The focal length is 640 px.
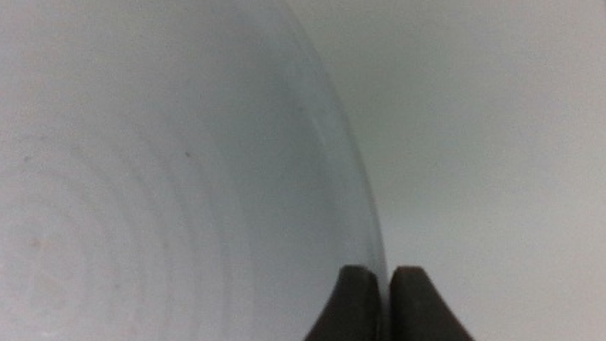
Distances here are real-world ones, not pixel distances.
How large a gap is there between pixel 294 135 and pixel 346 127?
118mm

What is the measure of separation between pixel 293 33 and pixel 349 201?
70 mm

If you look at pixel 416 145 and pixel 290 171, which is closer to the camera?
pixel 290 171

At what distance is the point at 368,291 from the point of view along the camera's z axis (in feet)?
0.339

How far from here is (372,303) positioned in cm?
10.0

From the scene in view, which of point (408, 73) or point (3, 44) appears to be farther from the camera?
point (408, 73)

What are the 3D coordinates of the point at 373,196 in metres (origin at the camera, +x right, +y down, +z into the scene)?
(0.028, 0.010, 0.253)

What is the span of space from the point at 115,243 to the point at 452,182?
148mm

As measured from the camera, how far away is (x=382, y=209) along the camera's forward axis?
25.5cm

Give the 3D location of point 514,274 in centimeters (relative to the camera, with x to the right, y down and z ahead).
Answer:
(8.3, 4.1, 24.9)

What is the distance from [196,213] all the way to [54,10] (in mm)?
52

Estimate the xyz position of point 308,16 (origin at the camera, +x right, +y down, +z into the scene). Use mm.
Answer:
(2, -61, 251)

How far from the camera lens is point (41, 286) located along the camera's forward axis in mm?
147

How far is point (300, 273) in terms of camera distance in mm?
140

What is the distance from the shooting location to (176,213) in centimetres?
14.1

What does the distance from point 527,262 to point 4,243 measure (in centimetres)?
18.4

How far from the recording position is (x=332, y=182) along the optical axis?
0.255 m

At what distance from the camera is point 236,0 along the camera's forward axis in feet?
0.825

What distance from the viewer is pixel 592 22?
0.248 meters

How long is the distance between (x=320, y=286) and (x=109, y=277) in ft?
0.150

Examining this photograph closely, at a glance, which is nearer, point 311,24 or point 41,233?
point 41,233
